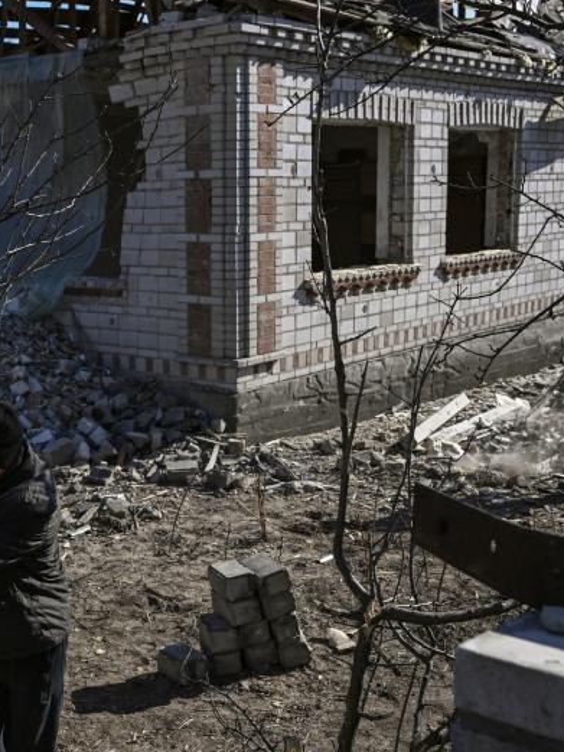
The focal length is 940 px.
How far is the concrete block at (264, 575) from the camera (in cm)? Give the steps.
Opposite edges: (258, 554), (279, 593)
Actual size ~ 22.3 cm
Apparent size = sqrt((279 - 258)**2 + (593 - 554)**2) = 44 px
Distance from the camera = focal length * actual size / apparent size = 940 * 22.3 / 44 = 476.4 cm
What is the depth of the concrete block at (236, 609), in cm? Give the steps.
Opposite edges: (212, 608), (261, 614)
Actual size ~ 25.0 cm
Apparent size = sqrt((261 - 212)**2 + (614 - 608)**2) = 49 px
Distance from the camera = focal length * actual size / apparent size = 940 * 25.0 / 49 = 479.6 cm
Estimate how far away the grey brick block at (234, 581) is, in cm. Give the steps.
Opposite edges: (208, 580), (255, 580)
Actual size ~ 23.8 cm
Apparent size = 255 - 208 = 47 px
Distance from the camera = focal length * actual size / apparent size = 940 * 23.8 / 47 = 476.0 cm
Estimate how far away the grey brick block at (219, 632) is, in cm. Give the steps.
Opposite edges: (212, 611), (212, 657)
Actual size ~ 23.3 cm
Apparent size = 657 - 611 = 46 px
Distance from the camera = focal length * actual size / apparent size = 940 * 23.3 / 46 = 476.1 cm
